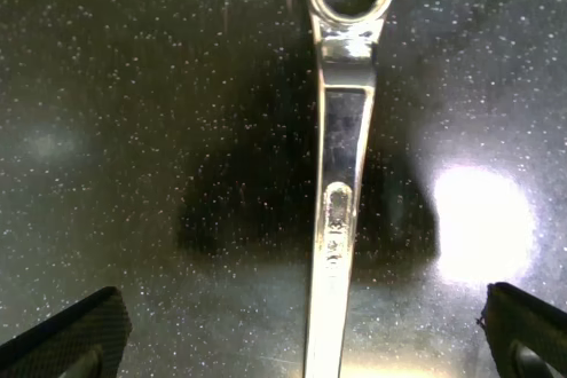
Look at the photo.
Find the distance between the silver wrench and the camera. Report lengths in inches. Leave out the unit. 3.7
How big is the sideways gap from the hand to the silver wrench, and which way (inches)? Leave out the unit. Use signs: + is right. 0.4
Gripper-frame vertical error to the silver wrench (inches)? Leave out the unit. Count up as positive. 2.5
